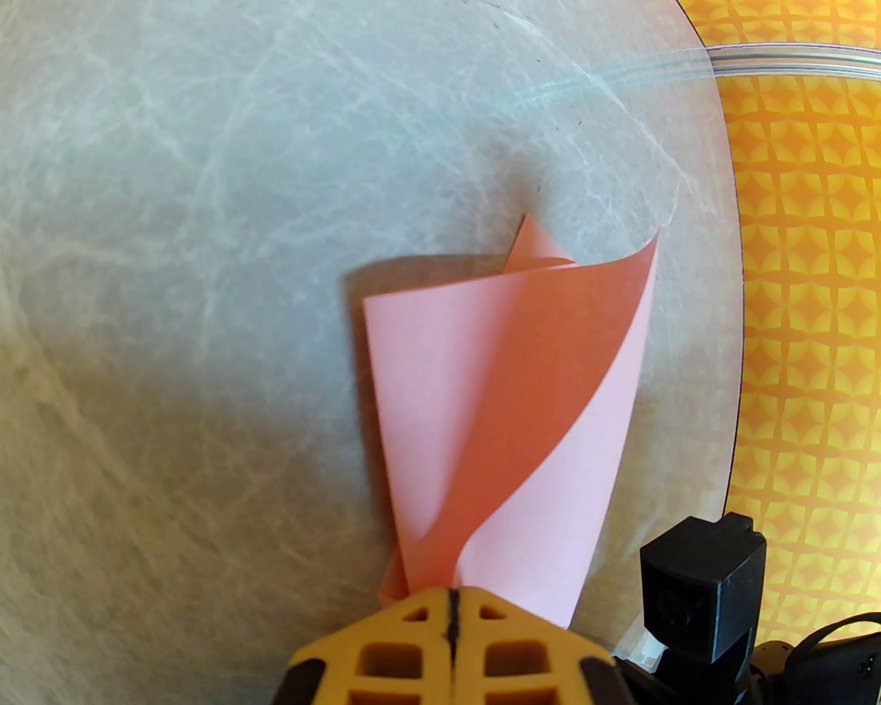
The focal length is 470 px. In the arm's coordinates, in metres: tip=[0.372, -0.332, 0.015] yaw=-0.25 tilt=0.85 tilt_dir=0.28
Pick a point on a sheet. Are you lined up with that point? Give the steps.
Sheet: at (509, 400)
Where the gripper would land if it went straight down: (406, 579)
Error right in the picture ≈ 0.017 m
Error up in the picture ≈ 0.039 m
Picture right, in the arm's axes = (cos(yaw), sin(yaw)) = (cos(-0.25), sin(-0.25)) = (0.969, -0.247)
Picture up, in the arm's axes = (-sin(yaw), cos(yaw)) = (0.247, 0.969)
Move = error right × picture right + error up × picture up = 0.017 × (0.969, -0.247) + 0.039 × (0.247, 0.969) = (0.026, 0.034) m
Goal = tip + move = (0.372, -0.332) + (0.026, 0.034) = (0.398, -0.298) m
Distance to move = √(0.026² + 0.034²) = 0.043 m
Lined up (within 0.02 m)? 0.043 ≥ 0.02, so no
